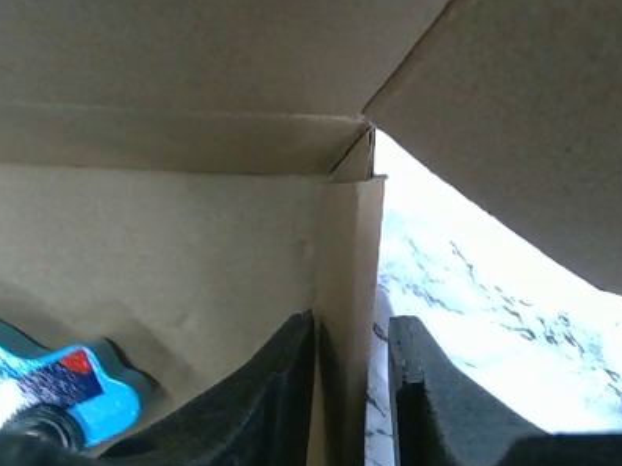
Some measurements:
camera depth of the point at (368, 102) (inches):
4.0
sensor-to-point at (277, 123) distance (inches):
4.5
lens-to-point at (618, 338) distance (inches):
6.6
